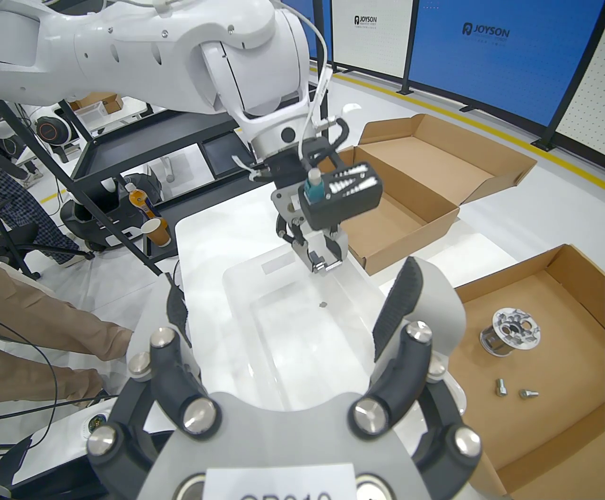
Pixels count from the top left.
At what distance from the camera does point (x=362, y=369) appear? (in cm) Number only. 32.5
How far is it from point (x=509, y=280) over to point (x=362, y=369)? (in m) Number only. 0.282
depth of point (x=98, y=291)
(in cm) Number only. 132.5
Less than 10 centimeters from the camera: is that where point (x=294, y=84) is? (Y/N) N.
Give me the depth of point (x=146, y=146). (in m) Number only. 0.721
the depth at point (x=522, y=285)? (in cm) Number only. 35.2
